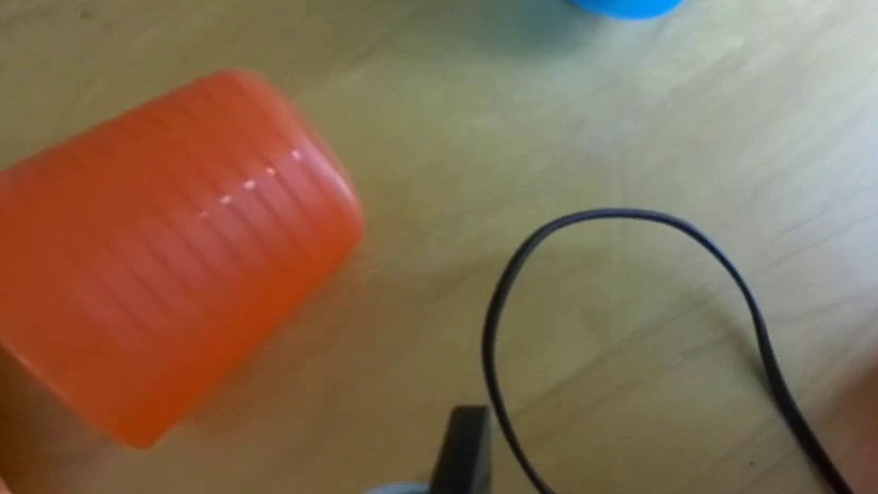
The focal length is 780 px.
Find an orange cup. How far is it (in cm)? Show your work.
Pixel: (144, 261)
Endpoints: (10, 353), (290, 106)
Span in the image = √((290 - 10)² + (353 - 106)²) = 373 px
Actual span ≈ 8.6 cm
Depth = focal length · actual span / span in the image = 780 · 8.6 / 373 = 18.0 cm
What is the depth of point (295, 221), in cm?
19.9
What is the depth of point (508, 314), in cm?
25.7
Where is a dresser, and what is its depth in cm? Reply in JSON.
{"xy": [616, 328], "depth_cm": 26.2}
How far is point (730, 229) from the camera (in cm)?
26.9
